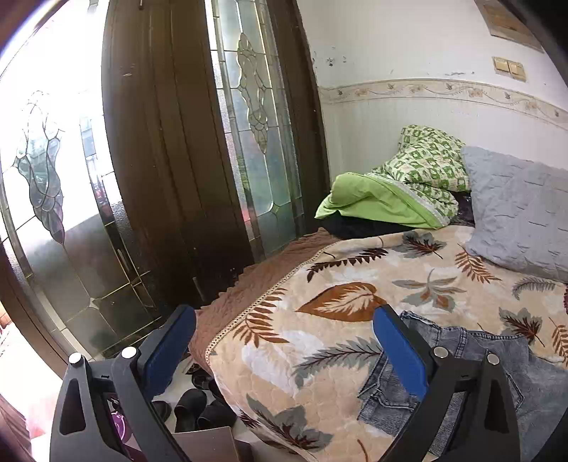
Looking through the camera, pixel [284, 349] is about 326 mm away.
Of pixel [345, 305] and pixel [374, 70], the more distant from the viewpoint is pixel [374, 70].
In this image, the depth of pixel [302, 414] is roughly 230 mm.
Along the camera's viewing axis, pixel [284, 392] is 263 mm out.
